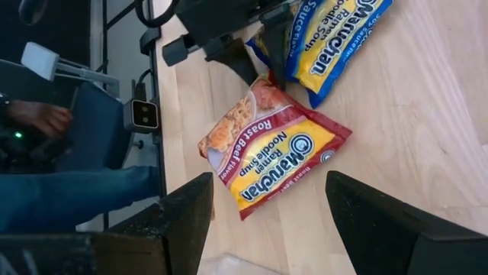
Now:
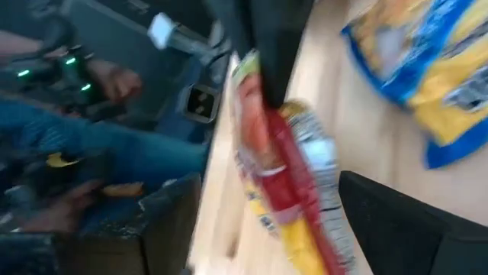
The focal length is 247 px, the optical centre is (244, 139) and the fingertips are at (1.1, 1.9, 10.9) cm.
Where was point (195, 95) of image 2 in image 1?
[139, 107]
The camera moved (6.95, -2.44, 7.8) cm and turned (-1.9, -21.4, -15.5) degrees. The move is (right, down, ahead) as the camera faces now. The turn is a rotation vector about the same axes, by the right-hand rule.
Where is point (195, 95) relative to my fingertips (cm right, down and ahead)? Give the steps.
Same point in image 1: (139, 107)
Lens distortion: small
Corrected for the turn = (139, 107) rotated by (1.9, 21.4, 15.5) degrees = (248, 88)
Disparity in x = 248 - 195 = 53 px
Pixels from centre = 248 - 244 = 4 px
Depth = (focal length × move right - pixels from centre × move ahead) / disparity = (247 × 6.95 - 4 × 7.8) / 53 = (1716.65 - 31.2) / 53 = 1685.45 / 53 = 31.8 cm
Right of the camera = (x - centre x) × depth / focal length = (195 - 244) × 31.8 / 247 = -6.3 cm
Down from the camera = (y - centre y) × depth / focal length = (95 - 139) × 31.8 / 247 = -5.7 cm
From the fingertips = (right, down, depth) - fingertips = (-6.3, -5.7, 31.8) - (1.1, 1.9, 10.9) = (-7.4, -7.6, 20.9) cm
Between the fingers? no
